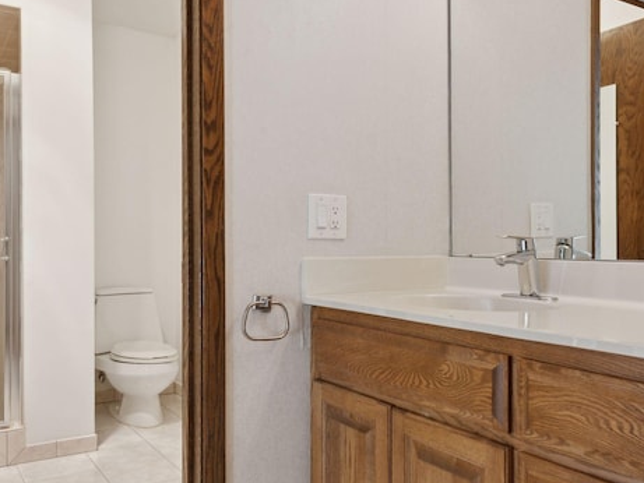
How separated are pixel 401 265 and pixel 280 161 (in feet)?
1.53

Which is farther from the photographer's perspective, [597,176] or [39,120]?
[39,120]

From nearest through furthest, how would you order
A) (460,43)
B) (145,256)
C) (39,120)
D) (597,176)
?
1. (597,176)
2. (460,43)
3. (39,120)
4. (145,256)

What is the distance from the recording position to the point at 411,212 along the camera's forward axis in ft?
5.55

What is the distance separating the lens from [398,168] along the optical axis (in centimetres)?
167

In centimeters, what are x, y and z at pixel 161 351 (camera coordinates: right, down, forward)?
(-87, 60, 316)

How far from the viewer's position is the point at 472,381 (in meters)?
1.04

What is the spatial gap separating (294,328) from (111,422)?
221 cm

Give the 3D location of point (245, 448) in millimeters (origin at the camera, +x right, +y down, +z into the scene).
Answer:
(-187, 503, 1411)

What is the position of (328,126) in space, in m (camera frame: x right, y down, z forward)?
(0.02, -0.30, 1.54)

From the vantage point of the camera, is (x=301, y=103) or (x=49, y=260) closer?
(x=301, y=103)

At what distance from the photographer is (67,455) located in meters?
2.69

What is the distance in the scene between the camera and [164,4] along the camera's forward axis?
11.0ft

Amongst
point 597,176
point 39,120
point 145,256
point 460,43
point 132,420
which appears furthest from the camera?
point 145,256

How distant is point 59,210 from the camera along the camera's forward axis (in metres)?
2.69

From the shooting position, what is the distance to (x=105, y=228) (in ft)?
11.8

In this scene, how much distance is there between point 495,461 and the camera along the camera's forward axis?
0.99 m

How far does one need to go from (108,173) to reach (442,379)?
9.89 feet

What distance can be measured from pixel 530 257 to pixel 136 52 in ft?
10.2

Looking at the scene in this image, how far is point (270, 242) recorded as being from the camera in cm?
144

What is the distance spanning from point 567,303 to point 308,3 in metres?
0.99

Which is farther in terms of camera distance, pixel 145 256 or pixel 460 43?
pixel 145 256

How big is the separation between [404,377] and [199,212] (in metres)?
0.59
